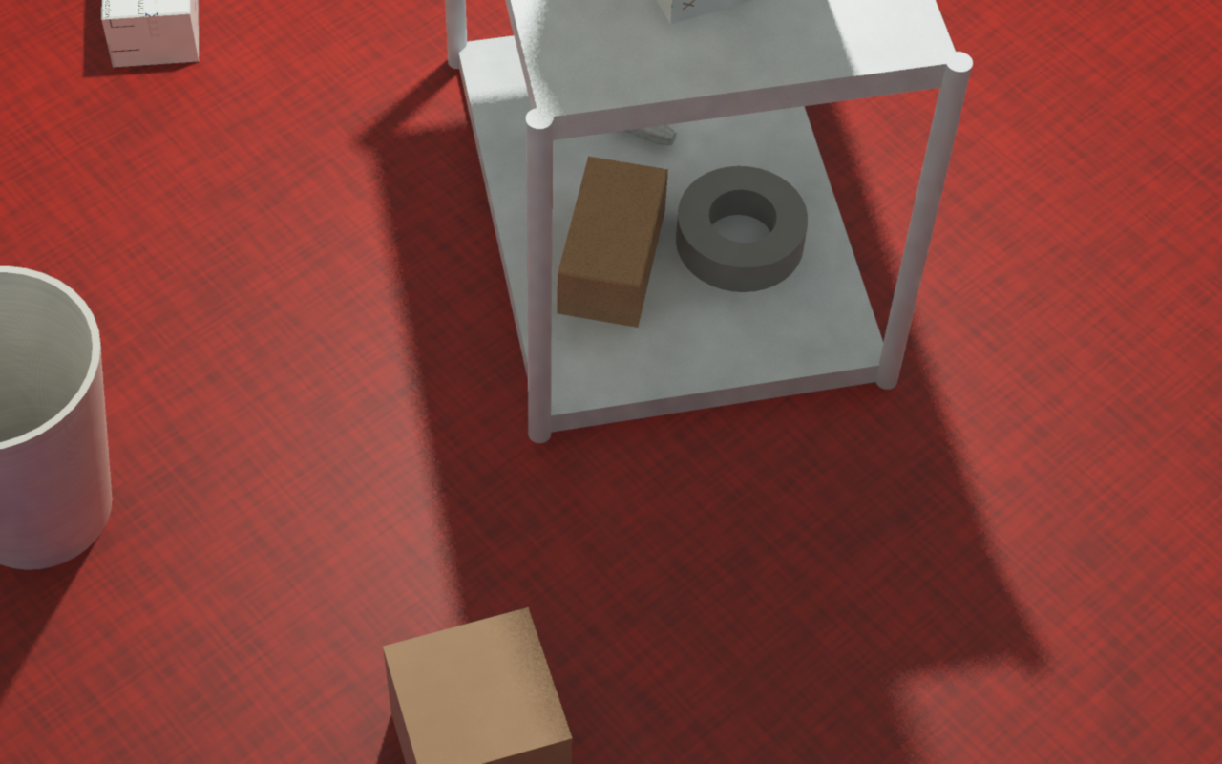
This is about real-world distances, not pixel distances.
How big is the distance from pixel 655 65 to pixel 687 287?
20.8 cm

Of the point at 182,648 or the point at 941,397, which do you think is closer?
the point at 182,648

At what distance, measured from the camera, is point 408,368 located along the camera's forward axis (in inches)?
39.91

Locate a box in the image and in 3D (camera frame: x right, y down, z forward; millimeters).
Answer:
(612, 242), at (1, -64, 1001)

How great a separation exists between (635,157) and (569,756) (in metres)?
0.34

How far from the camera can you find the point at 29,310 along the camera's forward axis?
2.992 ft

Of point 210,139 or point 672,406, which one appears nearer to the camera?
point 672,406

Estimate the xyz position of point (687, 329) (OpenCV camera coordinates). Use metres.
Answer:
(0.036, -0.024, 1.014)

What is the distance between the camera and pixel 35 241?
1.05m

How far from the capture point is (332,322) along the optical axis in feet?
3.37

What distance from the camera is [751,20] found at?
0.85 metres

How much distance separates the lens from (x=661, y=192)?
1.02 metres

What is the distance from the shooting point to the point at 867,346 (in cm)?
101.1

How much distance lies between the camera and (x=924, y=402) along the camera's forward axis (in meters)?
1.01

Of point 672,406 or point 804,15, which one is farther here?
point 672,406

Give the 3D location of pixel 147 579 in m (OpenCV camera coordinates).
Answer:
(-0.201, 0.085, 0.947)

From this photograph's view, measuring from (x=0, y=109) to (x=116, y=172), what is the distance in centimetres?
7.5
